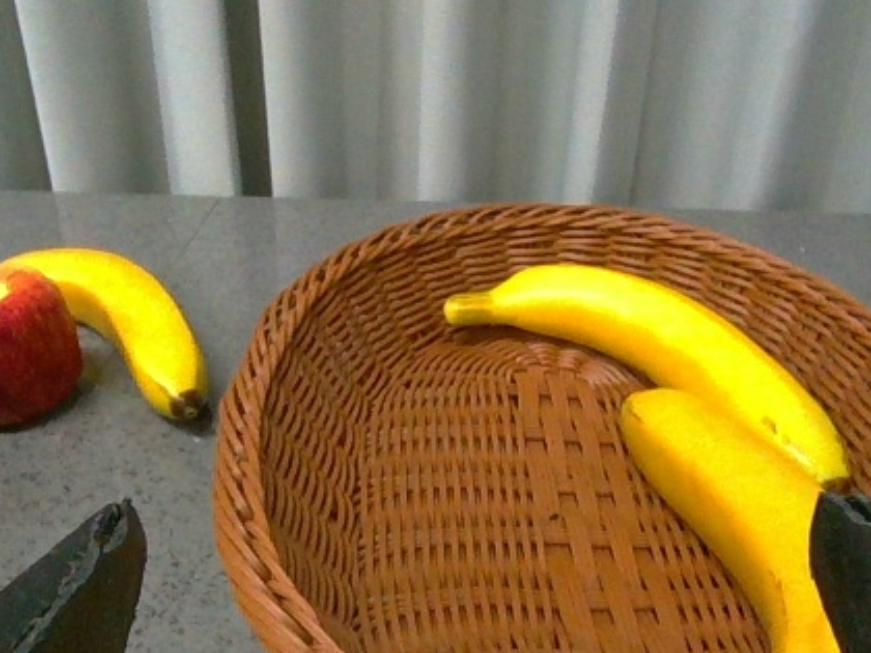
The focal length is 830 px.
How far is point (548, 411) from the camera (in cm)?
36.9
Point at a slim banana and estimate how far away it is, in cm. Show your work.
Position in the image: (639, 322)
Opposite edges: (504, 281), (830, 421)
Size in the image = √((830 - 504)² + (421 - 281)²) = 355 px
Physical size ≈ 15.8 cm
Distance from the camera = focal length · physical size / size in the image = 830 · 15.8 / 355 = 36.9 cm
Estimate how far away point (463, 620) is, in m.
0.269
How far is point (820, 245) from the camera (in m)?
0.561
